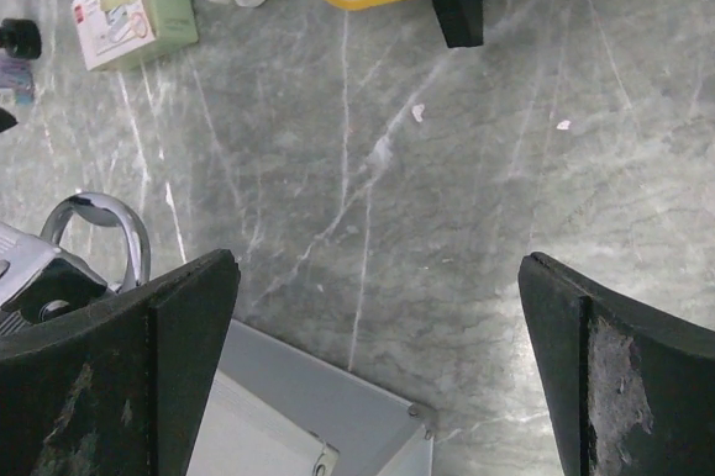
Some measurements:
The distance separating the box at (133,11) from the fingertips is 28.8 centimeters.
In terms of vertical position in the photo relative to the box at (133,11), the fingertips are further down.
